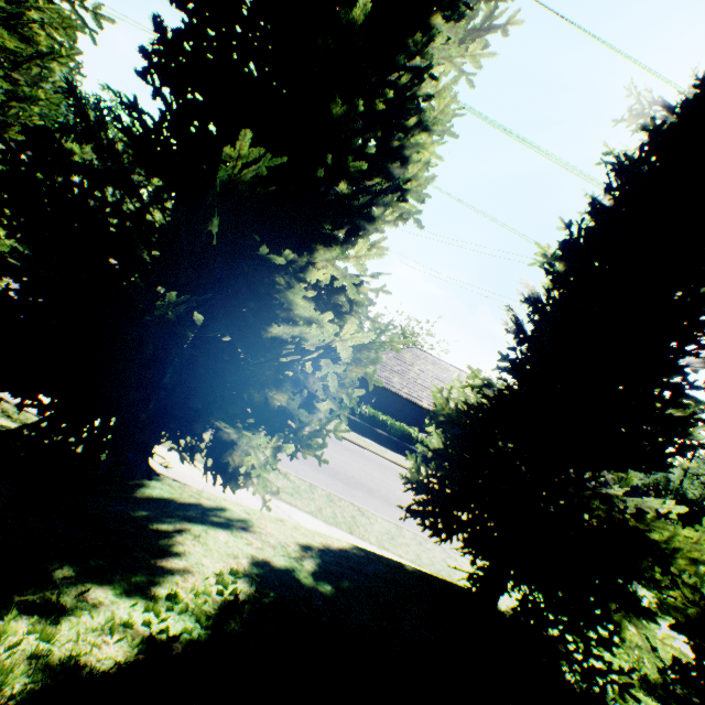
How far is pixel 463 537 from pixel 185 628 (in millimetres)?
3077

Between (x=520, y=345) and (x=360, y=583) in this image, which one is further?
(x=520, y=345)

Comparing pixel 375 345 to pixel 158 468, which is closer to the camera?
pixel 375 345

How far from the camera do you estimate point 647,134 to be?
570 centimetres

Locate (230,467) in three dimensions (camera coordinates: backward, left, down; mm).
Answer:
(-3873, 1337, 1265)

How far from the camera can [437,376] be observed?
95.3 ft

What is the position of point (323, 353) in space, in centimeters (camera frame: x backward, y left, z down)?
(-334, 28, 1)

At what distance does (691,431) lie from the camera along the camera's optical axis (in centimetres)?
409

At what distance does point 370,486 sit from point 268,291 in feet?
34.1

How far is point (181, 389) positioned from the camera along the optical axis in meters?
3.75

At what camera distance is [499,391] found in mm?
5320

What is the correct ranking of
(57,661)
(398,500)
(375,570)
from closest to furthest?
(57,661), (375,570), (398,500)

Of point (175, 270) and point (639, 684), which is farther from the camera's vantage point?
point (639, 684)

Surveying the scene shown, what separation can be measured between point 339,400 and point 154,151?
21725 millimetres

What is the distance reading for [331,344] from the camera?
141 inches

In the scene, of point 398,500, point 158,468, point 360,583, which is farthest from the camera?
point 398,500

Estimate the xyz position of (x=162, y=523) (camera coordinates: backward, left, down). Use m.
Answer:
(-4.04, 2.18, 1.96)

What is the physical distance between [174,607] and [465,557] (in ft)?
30.6

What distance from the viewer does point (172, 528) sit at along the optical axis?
402 cm

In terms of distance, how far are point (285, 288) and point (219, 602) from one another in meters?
3.12

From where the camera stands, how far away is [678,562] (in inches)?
150

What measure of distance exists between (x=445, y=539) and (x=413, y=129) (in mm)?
5785

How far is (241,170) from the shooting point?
377 centimetres
